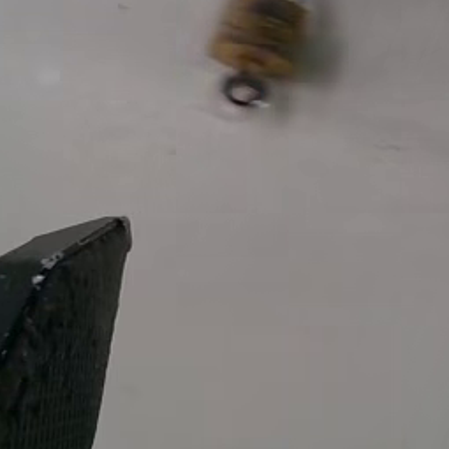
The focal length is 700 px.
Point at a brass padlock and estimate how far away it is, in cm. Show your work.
Pixel: (263, 27)
Endpoints: (222, 21), (302, 54)
Apparent span = sqrt((302 - 222)**2 + (54 - 21)**2) = 87 px
Actual span ~ 2.5 cm
Depth = focal length * actual span / apparent span = 700 * 2.5 / 87 = 20.1 cm
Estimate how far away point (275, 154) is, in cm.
18.1
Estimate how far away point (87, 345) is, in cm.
8.1
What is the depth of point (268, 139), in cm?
18.4
